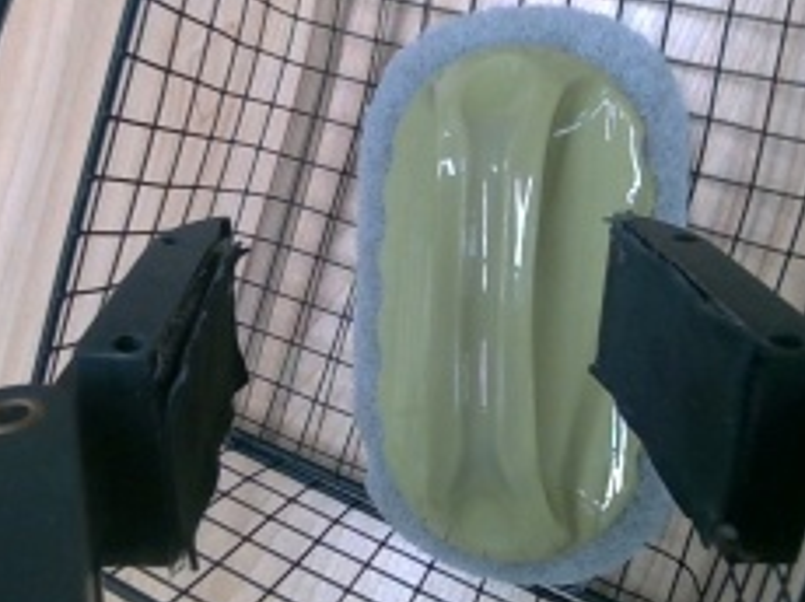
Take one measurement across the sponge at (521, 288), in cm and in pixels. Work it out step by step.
Physical span: about 13.2 cm
Opposite edges: (513, 582), (529, 8)
Apparent span = sqrt((529 - 513)^2 + (582 - 8)^2) = 574 px
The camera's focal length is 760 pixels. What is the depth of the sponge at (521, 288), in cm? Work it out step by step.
Distance = focal length * physical span / apparent span = 760 * 13.2 / 574 = 17.5 cm
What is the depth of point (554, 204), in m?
0.163
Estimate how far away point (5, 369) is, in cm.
26.8
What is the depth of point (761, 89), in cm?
18.1
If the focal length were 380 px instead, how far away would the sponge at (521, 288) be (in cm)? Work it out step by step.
Distance = focal length * physical span / apparent span = 380 * 13.2 / 574 = 8.7 cm
